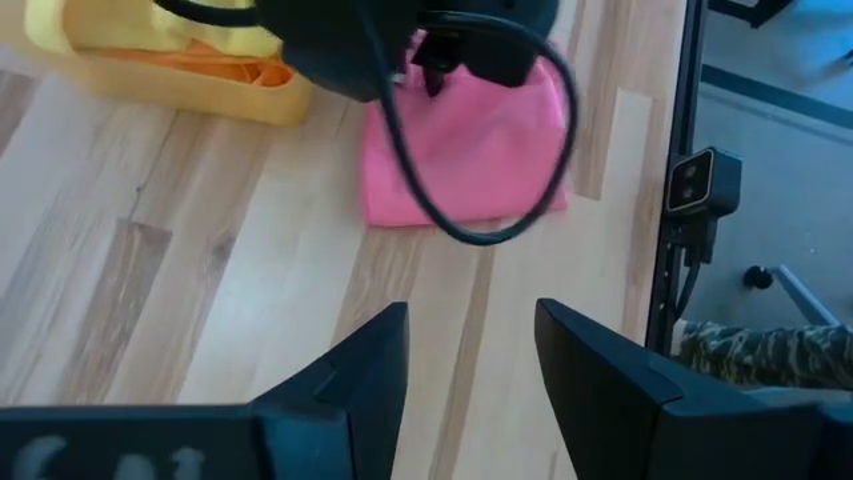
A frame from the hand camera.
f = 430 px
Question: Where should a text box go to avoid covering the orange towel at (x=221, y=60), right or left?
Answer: right

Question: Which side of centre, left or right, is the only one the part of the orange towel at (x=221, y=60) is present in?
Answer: left

